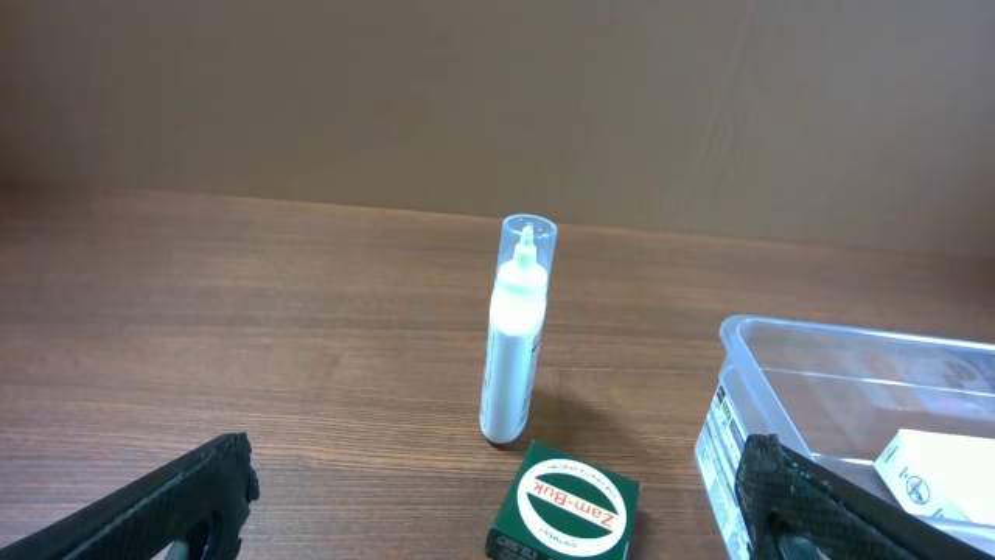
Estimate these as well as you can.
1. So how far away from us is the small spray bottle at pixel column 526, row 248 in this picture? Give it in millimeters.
The camera is 271mm from the small spray bottle at pixel column 526, row 248.
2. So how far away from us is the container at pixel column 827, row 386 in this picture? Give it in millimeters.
The camera is 308mm from the container at pixel column 827, row 386.
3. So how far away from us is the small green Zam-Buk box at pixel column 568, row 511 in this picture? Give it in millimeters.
The camera is 254mm from the small green Zam-Buk box at pixel column 568, row 511.
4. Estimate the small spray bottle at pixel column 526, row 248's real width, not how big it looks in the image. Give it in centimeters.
roughly 2.8cm
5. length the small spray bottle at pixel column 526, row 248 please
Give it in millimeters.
About 143mm, I think.
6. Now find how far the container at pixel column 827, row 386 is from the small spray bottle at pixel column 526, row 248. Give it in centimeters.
Around 20.9cm, point to point.
